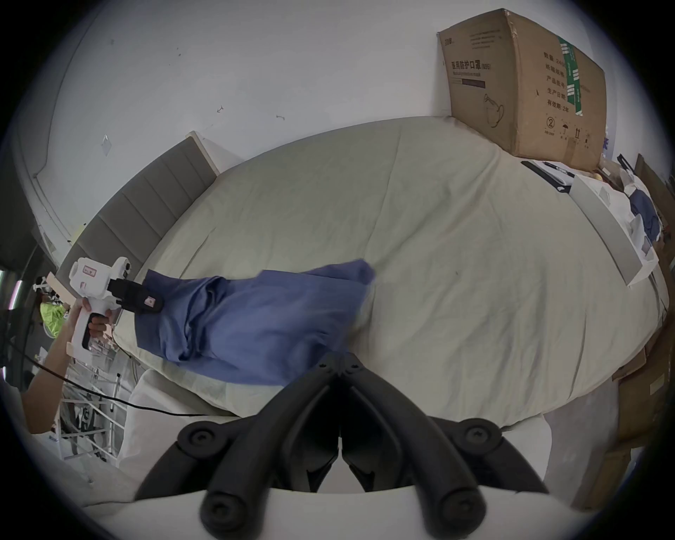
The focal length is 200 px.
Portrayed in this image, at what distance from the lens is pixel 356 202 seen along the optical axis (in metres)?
0.388

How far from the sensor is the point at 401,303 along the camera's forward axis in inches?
9.18

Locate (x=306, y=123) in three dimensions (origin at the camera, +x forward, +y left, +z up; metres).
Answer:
(0.918, 0.173, 0.818)

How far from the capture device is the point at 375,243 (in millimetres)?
304

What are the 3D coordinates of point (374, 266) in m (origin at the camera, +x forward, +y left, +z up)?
(0.278, -0.053, 0.005)

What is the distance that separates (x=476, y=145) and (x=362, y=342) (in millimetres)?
687

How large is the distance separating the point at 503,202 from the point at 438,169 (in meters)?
0.175

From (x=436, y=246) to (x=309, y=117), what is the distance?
105.9cm

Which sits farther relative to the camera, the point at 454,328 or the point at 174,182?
the point at 174,182

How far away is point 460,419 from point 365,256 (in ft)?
0.799

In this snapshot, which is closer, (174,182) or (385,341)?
(385,341)

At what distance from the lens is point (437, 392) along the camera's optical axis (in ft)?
0.530

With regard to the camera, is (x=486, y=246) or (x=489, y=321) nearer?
(x=489, y=321)

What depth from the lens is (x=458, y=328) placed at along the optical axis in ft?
0.635

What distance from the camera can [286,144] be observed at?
97.7 centimetres

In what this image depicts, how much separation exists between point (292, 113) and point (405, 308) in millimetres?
1164

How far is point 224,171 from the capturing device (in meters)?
1.155

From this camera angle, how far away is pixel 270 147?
3.405ft

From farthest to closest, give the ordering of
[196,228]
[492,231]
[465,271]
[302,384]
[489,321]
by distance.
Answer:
[196,228] > [492,231] > [465,271] > [489,321] > [302,384]

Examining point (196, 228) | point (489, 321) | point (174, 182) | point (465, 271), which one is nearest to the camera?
point (489, 321)

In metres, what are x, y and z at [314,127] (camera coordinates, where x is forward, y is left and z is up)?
(0.935, 0.130, 0.799)

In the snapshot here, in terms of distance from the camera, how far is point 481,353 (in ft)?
0.549

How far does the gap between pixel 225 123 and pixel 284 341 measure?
135.1cm
